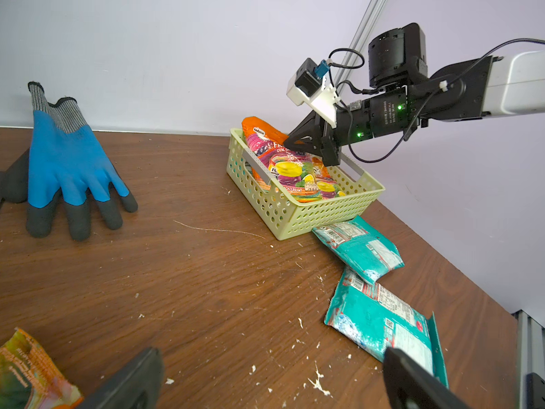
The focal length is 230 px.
[INFO] deeper object, pixel 171,339 vs pixel 244,217: pixel 244,217
[INFO] pixel 461,221/pixel 374,306 farther from lens: pixel 461,221
[INFO] closest between pixel 529,219 and pixel 137,285: pixel 137,285
[INFO] depth at pixel 418,42: 0.319 m
